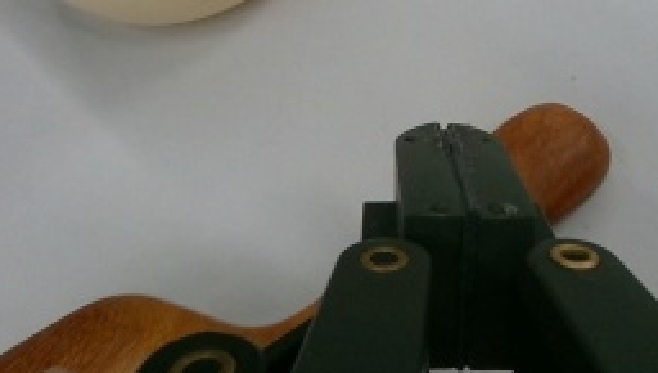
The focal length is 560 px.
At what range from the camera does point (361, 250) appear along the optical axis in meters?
0.076

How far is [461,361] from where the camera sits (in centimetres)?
8.5

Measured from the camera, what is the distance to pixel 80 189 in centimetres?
17.9

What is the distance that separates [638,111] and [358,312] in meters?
0.138

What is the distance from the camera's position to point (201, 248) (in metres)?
0.166

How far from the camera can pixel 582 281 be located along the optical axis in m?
0.067

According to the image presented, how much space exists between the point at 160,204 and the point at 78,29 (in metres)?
0.075

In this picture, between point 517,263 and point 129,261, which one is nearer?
point 517,263

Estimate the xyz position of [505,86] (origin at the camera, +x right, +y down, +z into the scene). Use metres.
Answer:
(0.056, -0.032, 0.171)

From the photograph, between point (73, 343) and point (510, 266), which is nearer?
point (510, 266)

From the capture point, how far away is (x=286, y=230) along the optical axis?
0.164 metres

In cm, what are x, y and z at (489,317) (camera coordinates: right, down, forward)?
(2.4, 2.0, 8.2)

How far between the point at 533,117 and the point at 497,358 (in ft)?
0.283

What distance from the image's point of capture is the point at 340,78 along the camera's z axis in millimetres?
181

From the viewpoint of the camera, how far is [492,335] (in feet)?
0.272

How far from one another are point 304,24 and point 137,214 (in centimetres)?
8.1

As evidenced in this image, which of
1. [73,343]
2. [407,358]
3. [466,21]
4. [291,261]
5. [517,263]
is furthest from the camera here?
[466,21]

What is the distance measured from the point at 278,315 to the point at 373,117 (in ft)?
0.215

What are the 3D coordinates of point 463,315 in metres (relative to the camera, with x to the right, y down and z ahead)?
(0.021, 0.020, 0.083)

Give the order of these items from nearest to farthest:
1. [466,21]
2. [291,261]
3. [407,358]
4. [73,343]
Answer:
[407,358], [73,343], [291,261], [466,21]

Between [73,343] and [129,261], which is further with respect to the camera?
[129,261]

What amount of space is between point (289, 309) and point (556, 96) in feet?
0.337

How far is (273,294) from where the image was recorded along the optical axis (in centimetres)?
15.8
